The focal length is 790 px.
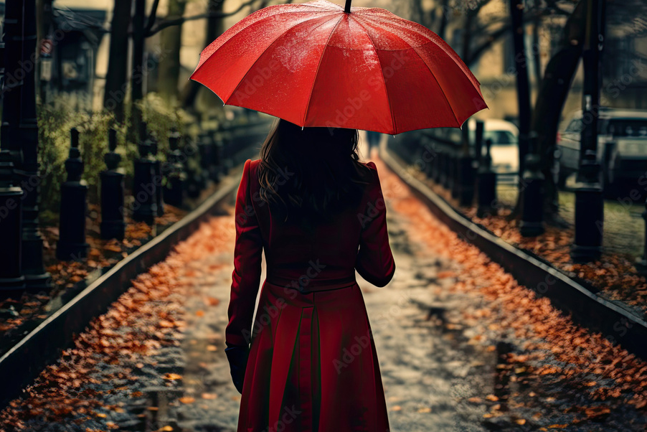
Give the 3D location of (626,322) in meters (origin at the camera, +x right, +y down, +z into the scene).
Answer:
(2.47, 0.87, 6.49)

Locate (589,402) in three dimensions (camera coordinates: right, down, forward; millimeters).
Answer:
(1889, 1324, 5639)

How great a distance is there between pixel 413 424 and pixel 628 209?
11435 millimetres

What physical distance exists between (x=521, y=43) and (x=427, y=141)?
11880 millimetres

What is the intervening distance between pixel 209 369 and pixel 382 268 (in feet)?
12.0

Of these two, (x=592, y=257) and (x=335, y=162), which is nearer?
(x=335, y=162)

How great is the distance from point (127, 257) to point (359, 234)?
6301 mm

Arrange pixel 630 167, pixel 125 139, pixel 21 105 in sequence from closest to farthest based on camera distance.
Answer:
pixel 21 105, pixel 125 139, pixel 630 167

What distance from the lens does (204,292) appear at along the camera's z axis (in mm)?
9165

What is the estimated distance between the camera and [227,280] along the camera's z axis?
984 centimetres

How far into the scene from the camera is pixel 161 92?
56.3ft

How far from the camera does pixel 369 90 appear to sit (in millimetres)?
3197

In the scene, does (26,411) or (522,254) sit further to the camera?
(522,254)

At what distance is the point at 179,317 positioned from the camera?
8002mm

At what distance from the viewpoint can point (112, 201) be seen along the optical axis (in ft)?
33.1

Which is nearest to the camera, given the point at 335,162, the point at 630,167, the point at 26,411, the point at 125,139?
the point at 335,162

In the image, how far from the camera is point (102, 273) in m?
7.97

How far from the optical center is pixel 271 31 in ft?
11.0

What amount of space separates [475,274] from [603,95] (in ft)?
96.0

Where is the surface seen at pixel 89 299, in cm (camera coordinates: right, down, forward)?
(-210, 75, 710)

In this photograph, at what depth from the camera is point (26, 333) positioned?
5569mm

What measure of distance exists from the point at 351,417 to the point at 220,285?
6.55 metres
